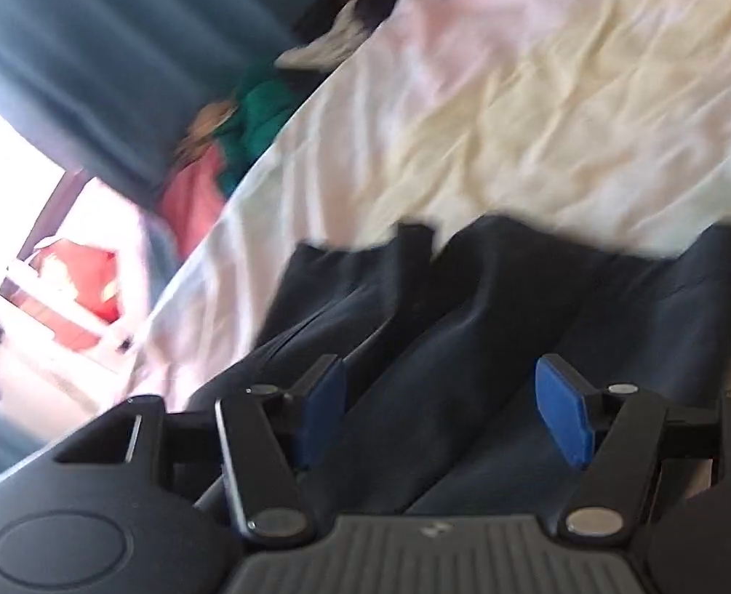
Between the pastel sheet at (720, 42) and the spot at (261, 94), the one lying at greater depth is the spot at (261, 94).
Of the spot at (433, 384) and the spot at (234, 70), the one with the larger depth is the spot at (234, 70).
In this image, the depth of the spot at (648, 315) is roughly 9 inches.
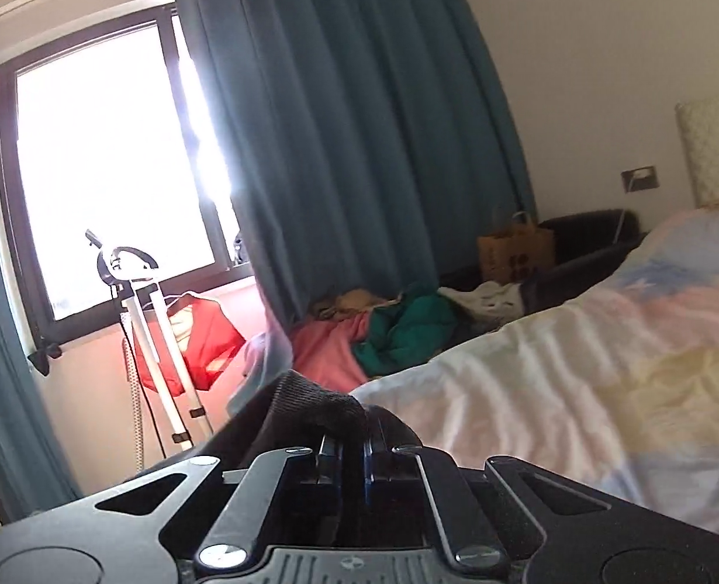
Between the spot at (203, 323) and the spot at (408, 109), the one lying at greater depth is the spot at (408, 109).
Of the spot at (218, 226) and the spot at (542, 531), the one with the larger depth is the spot at (218, 226).
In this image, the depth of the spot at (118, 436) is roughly 62 inches.
